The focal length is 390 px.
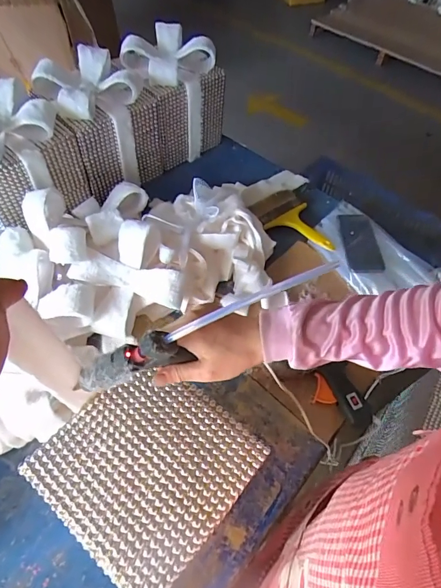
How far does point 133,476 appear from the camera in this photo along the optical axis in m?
0.418

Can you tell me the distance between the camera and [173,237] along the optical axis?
0.747m

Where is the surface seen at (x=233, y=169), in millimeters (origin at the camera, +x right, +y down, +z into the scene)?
(36, -340, 1057)

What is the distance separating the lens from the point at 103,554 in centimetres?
38.2

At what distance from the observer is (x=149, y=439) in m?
0.440

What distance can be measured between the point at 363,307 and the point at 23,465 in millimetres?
402

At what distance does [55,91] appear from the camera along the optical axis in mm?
796

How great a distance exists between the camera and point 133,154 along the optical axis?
88.6cm

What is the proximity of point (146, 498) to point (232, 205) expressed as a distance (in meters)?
0.571

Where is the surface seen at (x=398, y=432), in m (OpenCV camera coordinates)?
(0.467, 0.365, 1.019)

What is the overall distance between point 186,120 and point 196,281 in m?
0.439

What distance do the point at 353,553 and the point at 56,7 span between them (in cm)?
242.7

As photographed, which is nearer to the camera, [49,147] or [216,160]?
[49,147]

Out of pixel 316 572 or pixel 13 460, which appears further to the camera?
pixel 13 460

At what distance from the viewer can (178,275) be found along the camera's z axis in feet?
2.218

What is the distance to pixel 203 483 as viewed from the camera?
16.58 inches

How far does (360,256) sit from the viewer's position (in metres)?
0.822

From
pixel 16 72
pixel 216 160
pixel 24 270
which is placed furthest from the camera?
pixel 16 72

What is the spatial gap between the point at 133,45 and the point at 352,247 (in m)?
0.665

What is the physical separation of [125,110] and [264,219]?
37.8 cm

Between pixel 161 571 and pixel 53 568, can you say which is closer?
pixel 161 571

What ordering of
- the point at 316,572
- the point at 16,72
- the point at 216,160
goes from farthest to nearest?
the point at 16,72 > the point at 216,160 > the point at 316,572

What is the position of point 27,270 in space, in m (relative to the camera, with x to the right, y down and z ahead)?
(-0.339, -0.041, 0.682)
